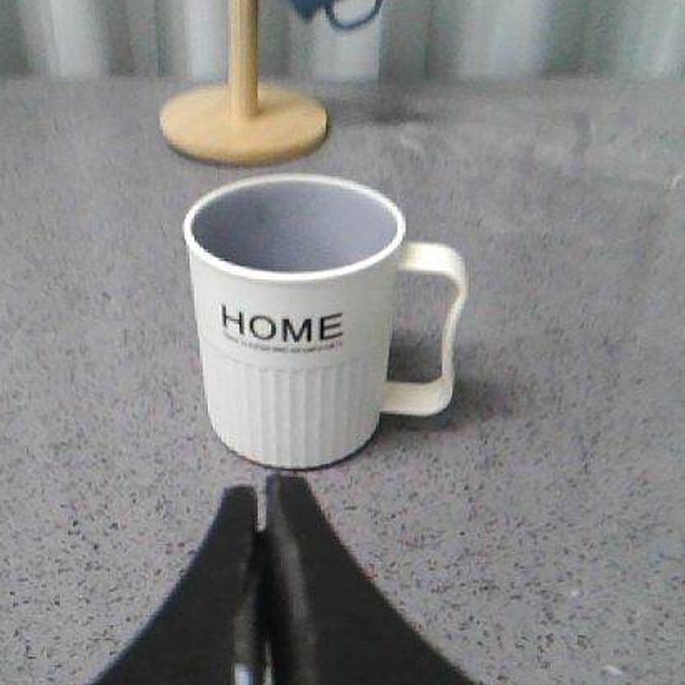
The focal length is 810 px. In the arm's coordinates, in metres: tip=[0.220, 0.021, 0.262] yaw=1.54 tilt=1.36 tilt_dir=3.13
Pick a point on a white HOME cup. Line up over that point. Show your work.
White HOME cup: pixel (300, 321)
Spot straight below the gripper: below the picture
Gap right in the picture ≈ 0.006 m
Gap up in the picture ≈ 0.149 m
Picture right, in the arm's axes = (cos(yaw), sin(yaw)) = (cos(1.54), sin(1.54)) = (0.031, 1.000)
Picture up, in the arm's axes = (-sin(yaw), cos(yaw)) = (-1.000, 0.031)
Move = gap right * picture right + gap up * picture up = 0.006 * (0.031, 1.000) + 0.149 * (-1.000, 0.031) = (-0.149, 0.011) m
Goal = tip + move = (0.220, 0.021) + (-0.149, 0.011) = (0.071, 0.032) m
Distance to move = sqrt((-0.149)^2 + 0.011^2) = 0.149 m
Lined up to begin with (within 0.02 m)? 0.149 >= 0.02, so no
